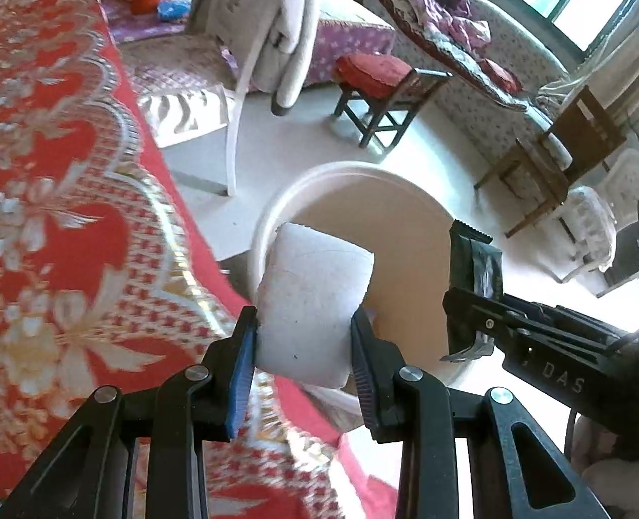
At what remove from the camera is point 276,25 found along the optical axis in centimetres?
51.9

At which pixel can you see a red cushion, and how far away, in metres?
(382, 80), 1.123 metres

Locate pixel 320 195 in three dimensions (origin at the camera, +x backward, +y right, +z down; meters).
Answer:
(-0.346, 0.001, -0.072)

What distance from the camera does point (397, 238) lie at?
41.2 cm

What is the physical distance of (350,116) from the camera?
1382 millimetres

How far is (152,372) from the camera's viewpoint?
14.8cm

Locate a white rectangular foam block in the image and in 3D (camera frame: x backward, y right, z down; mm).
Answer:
[311, 300], at (-111, -3, 15)

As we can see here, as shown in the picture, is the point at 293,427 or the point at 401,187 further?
the point at 401,187

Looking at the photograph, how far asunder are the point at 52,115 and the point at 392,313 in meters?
0.518

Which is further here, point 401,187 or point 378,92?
point 378,92

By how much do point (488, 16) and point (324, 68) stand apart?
179.3 centimetres

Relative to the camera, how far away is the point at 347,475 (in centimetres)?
17.0

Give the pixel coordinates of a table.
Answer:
(6,175)

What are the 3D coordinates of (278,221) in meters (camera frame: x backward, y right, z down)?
(-0.293, -0.039, -0.037)

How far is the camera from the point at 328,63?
1.397m

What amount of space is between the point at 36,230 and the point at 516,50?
2.918 metres

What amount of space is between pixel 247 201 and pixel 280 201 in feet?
2.817

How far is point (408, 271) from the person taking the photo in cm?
43.0

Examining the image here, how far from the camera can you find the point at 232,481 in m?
0.136

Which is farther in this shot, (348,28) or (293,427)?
(348,28)
